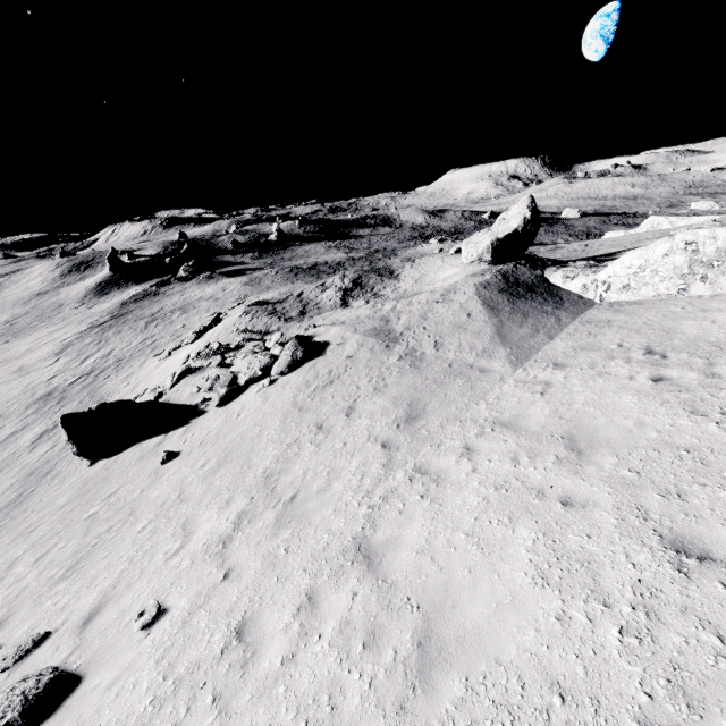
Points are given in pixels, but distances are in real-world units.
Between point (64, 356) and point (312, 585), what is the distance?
4064 cm

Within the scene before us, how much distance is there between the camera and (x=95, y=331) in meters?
40.7

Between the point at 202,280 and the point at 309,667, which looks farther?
the point at 202,280

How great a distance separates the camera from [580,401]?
786 cm

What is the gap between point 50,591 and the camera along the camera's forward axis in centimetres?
855

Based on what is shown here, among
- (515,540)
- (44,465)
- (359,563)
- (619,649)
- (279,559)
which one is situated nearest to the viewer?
(619,649)

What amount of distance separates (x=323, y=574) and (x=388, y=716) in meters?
2.38

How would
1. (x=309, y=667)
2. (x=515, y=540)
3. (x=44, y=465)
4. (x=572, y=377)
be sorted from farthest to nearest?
(x=44, y=465) > (x=572, y=377) > (x=515, y=540) > (x=309, y=667)

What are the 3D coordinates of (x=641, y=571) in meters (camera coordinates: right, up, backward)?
(3.16, -2.37, -4.12)

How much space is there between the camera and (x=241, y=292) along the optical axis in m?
42.2

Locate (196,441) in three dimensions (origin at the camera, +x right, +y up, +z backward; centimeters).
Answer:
(-591, -280, -1291)

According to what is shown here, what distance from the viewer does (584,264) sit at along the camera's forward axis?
16516 millimetres

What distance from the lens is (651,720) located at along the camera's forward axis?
3010 millimetres

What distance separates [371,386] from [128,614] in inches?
310

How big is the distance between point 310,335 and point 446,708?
48.3 feet

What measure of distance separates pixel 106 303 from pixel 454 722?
209ft

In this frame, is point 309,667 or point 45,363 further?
point 45,363

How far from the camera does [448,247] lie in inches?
2090

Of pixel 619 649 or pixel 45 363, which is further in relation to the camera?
pixel 45 363

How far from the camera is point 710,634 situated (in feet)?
11.0

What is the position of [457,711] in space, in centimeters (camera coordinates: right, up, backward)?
(94, -345, -359)

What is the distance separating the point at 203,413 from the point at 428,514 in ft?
38.5

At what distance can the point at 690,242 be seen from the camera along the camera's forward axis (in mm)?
10914
